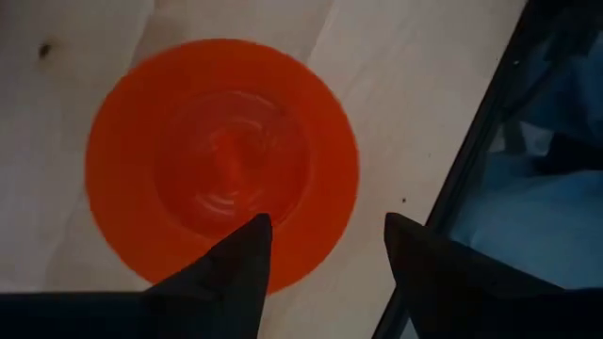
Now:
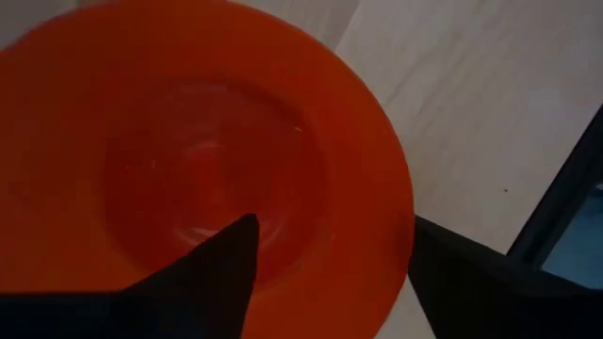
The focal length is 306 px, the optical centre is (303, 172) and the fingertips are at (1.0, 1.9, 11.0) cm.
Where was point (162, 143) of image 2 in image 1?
[196, 133]
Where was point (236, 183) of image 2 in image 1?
[245, 158]
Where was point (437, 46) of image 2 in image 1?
[374, 58]
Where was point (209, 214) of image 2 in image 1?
[228, 178]
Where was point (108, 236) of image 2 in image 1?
[162, 198]
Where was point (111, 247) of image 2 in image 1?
[164, 205]
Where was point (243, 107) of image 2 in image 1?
[250, 105]
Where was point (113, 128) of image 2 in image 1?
[167, 123]
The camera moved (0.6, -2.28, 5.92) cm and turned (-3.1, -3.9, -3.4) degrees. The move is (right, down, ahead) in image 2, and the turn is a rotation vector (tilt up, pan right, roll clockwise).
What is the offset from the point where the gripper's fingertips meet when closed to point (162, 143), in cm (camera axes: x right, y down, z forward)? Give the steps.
Same point in image 1: (196, 133)
Lens distortion: small
Without the rotation = (196, 133) rotated by (3.1, 3.9, 3.4) degrees = (221, 111)
Disparity in x = 221 - 162 = 59 px
Pixels from centre = 221 - 303 = -82 px
Depth = (focal length * move right - pixels from centre * move ahead) / disparity = (306 * 0.6 - (-82) * 5.92) / 59 = (183.6 - (-485.44)) / 59 = 669.04 / 59 = 11.3 cm
Right of the camera = (x - centre x) * depth / focal length = (162 - 303) * 11.3 / 306 = -5.2 cm
Down from the camera = (y - centre y) * depth / focal length = (143 - 172) * 11.3 / 306 = -1.1 cm
From the fingertips = (right, down, depth) - fingertips = (-5.2, -1.1, 11.3) - (1.0, 1.9, 11.0) = (-6.2, -3.0, 0.3) cm
Between the fingers? no
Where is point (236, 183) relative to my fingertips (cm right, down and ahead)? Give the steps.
Same point in image 1: (245, 158)
Lens distortion: small
Without the rotation = (245, 158) rotated by (3.1, 3.9, 3.4) degrees = (268, 139)
Disparity in y = 139 - 183 = -44 px
Pixels from centre = 139 - 172 = -33 px
Depth = (focal length * move down - pixels from centre * move ahead) / disparity = (306 * (-2.28) - (-33) * 5.92) / (-44) = (-697.68 - (-195.36)) / (-44) = -502.32 / (-44) = 11.4 cm
Right of the camera = (x - centre x) * depth / focal length = (236 - 303) * 11.4 / 306 = -2.5 cm
Down from the camera = (y - centre y) * depth / focal length = (183 - 172) * 11.4 / 306 = 0.4 cm
From the fingertips = (right, down, depth) - fingertips = (-2.5, 0.4, 11.4) - (1.0, 1.9, 11.0) = (-3.5, -1.5, 0.4) cm
Between the fingers? maybe
